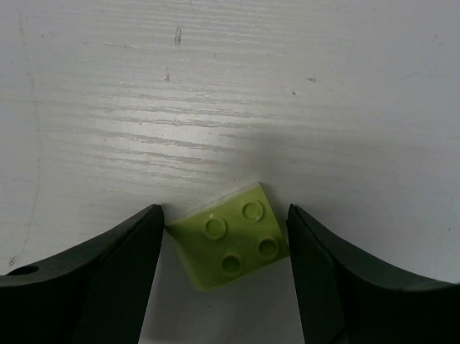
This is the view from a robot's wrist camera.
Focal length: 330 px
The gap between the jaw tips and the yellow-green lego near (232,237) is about 1.9 centimetres.
